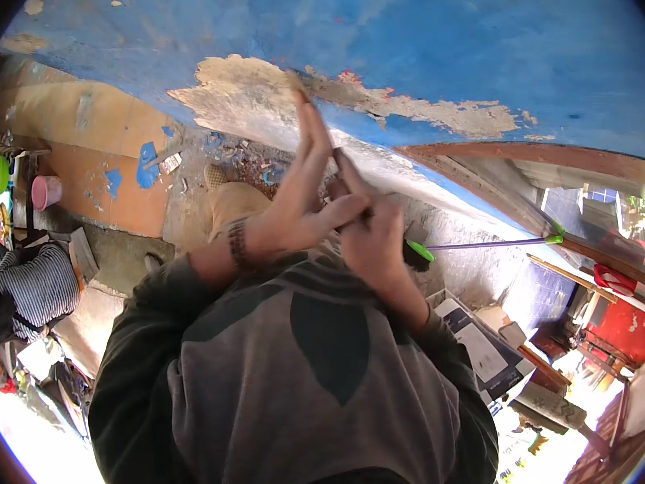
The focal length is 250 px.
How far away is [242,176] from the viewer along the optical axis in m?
1.11

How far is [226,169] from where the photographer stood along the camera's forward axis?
3.535 feet

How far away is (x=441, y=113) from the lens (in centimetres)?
19.1

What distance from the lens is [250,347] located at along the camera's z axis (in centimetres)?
16.7

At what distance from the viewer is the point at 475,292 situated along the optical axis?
1705 millimetres

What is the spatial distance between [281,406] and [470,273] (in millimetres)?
1860

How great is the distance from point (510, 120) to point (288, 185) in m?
0.21

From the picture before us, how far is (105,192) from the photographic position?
972 mm

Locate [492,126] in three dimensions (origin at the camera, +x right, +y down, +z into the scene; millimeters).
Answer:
(148, -100, 162)

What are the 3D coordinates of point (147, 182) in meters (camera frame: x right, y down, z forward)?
(-0.916, -0.300, 1.030)

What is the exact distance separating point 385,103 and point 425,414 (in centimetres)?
29.2

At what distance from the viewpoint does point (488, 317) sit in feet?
5.90

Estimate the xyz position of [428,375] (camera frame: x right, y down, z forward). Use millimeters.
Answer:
(102, 132, 201)

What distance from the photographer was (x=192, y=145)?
3.331 ft

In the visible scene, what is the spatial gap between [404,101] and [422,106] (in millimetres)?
18

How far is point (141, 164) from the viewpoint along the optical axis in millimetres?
993
